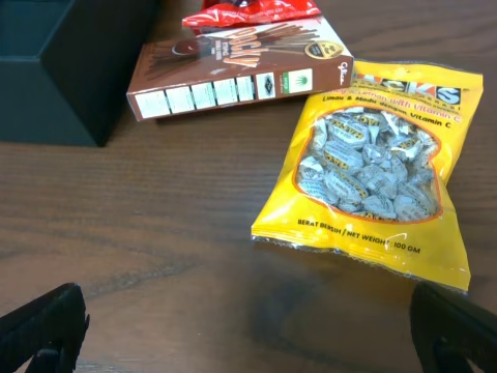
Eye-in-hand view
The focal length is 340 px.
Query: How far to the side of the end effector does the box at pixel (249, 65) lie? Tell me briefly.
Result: Estimate: 3 millimeters right.
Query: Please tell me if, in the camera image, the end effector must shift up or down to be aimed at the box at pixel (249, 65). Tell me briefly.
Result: Go up to aim at the box at pixel (249, 65).
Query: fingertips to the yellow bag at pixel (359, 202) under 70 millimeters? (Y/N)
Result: N
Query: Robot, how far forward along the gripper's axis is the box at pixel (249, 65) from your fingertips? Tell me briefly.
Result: 159 millimeters forward.
